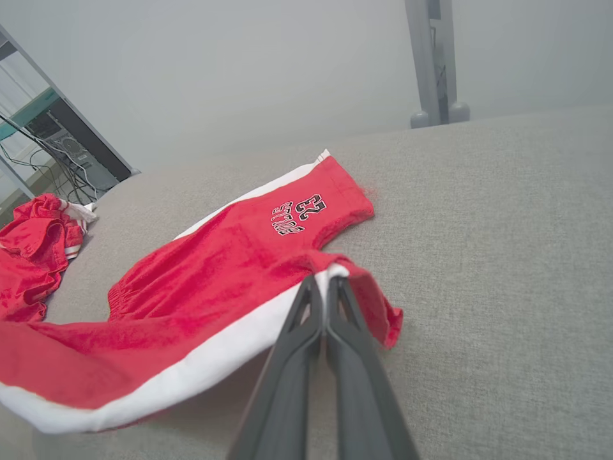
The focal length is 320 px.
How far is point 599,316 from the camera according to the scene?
0.183 meters

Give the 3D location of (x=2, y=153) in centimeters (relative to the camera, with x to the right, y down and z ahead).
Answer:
(-126.8, -31.9, 133.2)

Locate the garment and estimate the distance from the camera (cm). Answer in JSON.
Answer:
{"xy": [295, 220], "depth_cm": 32.3}

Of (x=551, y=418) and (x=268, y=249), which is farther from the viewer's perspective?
(x=268, y=249)

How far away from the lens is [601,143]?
276 millimetres

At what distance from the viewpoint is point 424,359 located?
0.673ft

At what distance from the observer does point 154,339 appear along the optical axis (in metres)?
0.236

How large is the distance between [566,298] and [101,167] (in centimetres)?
164.7

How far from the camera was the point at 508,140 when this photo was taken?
1.060ft

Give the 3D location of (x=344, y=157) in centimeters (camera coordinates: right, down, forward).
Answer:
(4.9, -9.3, 40.7)

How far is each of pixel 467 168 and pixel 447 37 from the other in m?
0.370

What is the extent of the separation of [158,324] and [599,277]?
0.312 m

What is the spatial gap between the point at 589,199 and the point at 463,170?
107 millimetres

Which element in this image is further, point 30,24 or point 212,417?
point 30,24

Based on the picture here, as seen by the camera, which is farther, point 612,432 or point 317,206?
point 317,206

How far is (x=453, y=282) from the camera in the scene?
0.760ft

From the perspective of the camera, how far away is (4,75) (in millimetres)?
1720

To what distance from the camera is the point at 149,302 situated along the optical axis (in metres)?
0.317
